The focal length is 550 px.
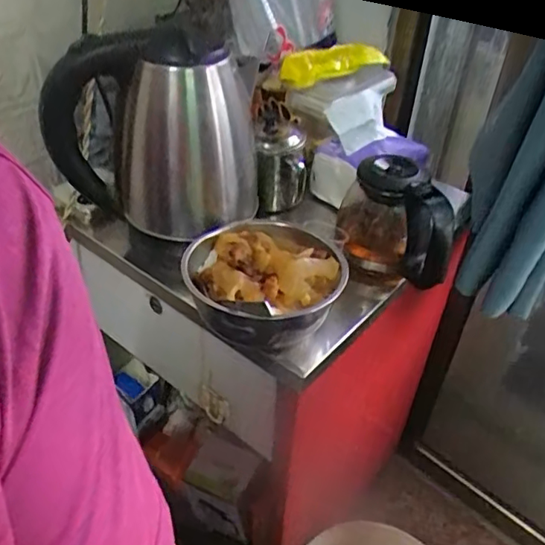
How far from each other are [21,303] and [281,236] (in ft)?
1.347

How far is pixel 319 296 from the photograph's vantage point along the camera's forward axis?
0.521 m

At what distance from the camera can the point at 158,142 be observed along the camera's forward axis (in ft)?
1.865

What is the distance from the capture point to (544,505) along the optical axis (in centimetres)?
135.9

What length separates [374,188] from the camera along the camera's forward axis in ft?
2.070

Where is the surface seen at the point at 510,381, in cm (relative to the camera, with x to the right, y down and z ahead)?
(55.5, 25.4, 128.6)

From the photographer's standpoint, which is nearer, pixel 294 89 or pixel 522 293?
pixel 522 293

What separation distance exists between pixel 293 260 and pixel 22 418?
35.7 centimetres

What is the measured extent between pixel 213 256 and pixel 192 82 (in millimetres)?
177

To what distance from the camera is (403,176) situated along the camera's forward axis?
593mm

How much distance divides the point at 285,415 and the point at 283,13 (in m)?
0.588

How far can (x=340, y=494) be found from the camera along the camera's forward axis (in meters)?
1.111

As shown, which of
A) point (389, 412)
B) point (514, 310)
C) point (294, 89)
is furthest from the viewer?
point (389, 412)

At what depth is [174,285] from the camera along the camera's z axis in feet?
2.102

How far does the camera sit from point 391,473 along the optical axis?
1228mm

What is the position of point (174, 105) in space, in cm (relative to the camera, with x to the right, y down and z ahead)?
(-9.9, -16.9, 55.8)

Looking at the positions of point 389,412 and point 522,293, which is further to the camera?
point 389,412

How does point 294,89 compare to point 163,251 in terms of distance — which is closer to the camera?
point 163,251

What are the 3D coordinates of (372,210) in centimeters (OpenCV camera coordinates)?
(11.3, -7.0, 62.0)

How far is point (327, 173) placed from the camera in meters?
0.750

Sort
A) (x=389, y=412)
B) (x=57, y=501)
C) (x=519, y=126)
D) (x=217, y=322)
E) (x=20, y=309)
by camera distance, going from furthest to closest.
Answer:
(x=389, y=412) > (x=519, y=126) > (x=217, y=322) > (x=57, y=501) > (x=20, y=309)

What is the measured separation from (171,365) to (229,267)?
233mm

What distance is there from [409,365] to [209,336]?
507 millimetres
